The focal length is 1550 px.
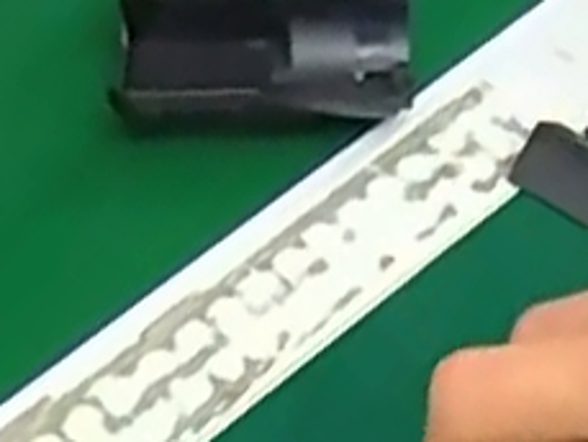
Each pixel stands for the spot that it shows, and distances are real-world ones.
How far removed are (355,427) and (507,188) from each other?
76mm

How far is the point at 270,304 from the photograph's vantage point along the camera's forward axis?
38.3cm

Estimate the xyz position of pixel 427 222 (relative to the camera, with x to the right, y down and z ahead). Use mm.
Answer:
(34, 0, 397)

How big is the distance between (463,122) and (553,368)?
0.14 metres

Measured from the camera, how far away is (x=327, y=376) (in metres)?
0.37

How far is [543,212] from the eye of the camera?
395 millimetres

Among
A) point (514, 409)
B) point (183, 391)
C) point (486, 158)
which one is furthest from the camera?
point (486, 158)

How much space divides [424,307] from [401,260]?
0.048 feet

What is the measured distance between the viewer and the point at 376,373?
1.232 feet

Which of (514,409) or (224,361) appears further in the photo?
(224,361)

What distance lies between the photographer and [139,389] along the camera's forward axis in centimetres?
37.1

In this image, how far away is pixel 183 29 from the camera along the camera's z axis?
42.1cm

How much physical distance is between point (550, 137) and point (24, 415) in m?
0.15

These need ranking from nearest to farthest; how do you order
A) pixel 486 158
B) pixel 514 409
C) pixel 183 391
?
1. pixel 514 409
2. pixel 183 391
3. pixel 486 158

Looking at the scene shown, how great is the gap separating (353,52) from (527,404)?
0.492ft

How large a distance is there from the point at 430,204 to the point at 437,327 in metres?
0.04

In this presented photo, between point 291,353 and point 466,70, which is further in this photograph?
point 466,70

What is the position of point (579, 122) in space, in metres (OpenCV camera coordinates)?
(0.076, -0.026, 0.417)

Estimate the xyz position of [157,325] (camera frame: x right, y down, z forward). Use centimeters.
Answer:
(-3.3, 2.5, 38.0)

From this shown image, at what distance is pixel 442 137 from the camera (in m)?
0.41

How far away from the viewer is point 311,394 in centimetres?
37.1

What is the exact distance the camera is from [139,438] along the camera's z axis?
363mm

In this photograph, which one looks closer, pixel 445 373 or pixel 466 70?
pixel 445 373
